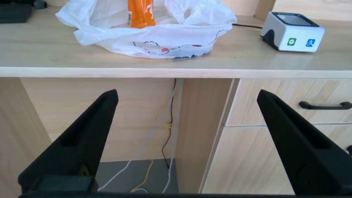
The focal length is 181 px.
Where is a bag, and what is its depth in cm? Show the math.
Location: (159, 41)
Opposite edges: (76, 29), (230, 29)
Size in the image = 230 - 76 = 154 px
Physical size ≈ 30.7 cm
Depth = focal length × physical size / size in the image = 181 × 30.7 / 154 = 36.1 cm
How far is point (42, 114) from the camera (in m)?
0.944
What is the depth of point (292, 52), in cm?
42.6
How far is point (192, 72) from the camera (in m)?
0.324
